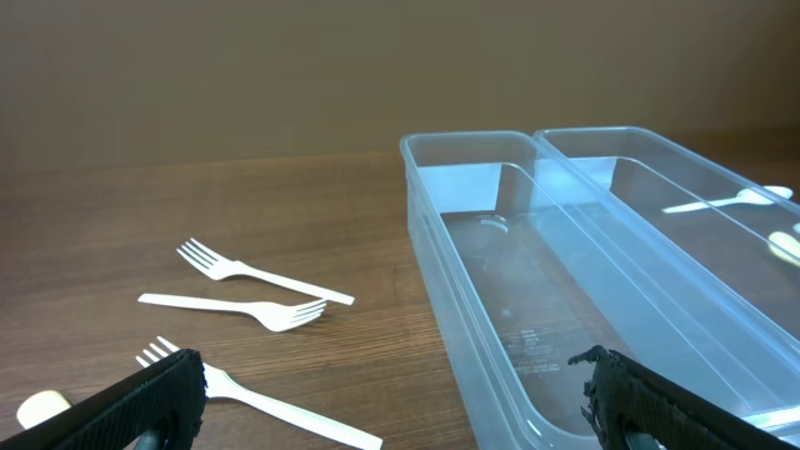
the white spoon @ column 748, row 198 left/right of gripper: Right.
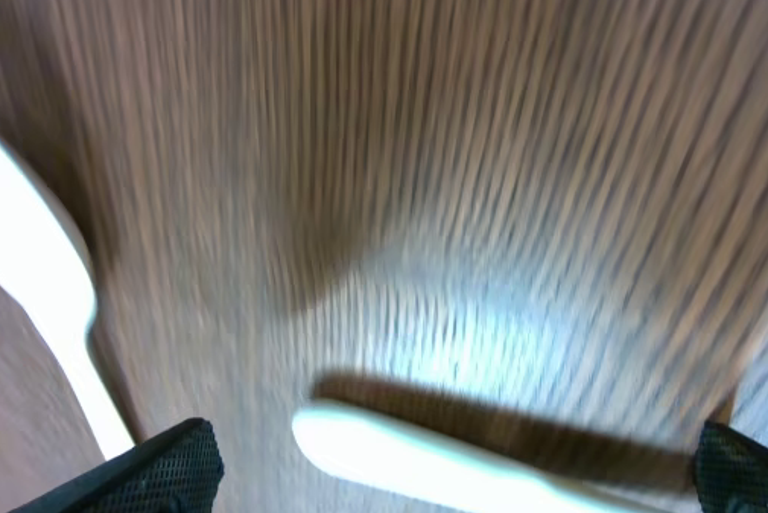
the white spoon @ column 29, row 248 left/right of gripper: Left.
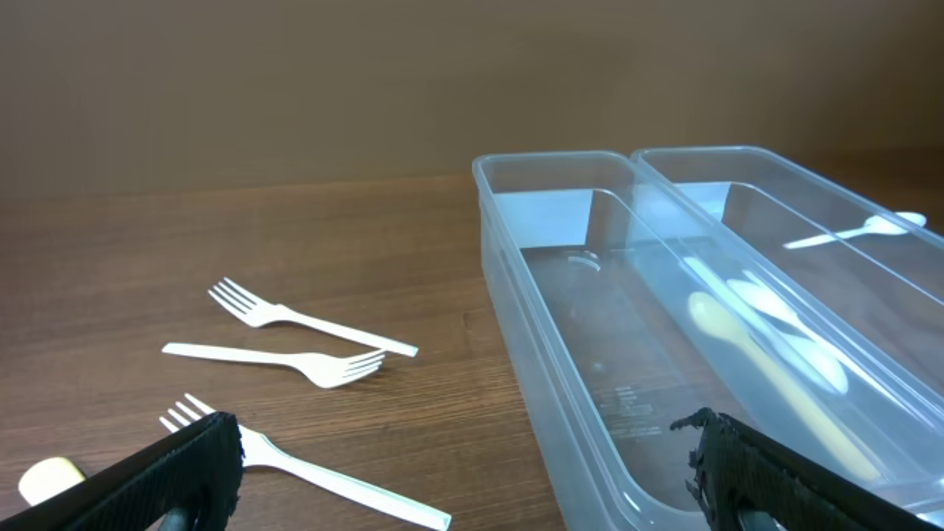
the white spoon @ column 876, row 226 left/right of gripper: Right.
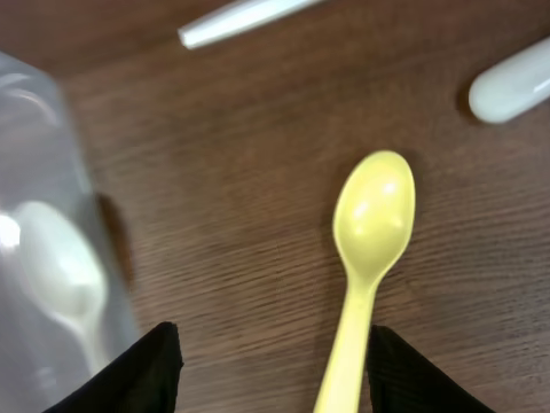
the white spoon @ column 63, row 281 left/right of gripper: Left.
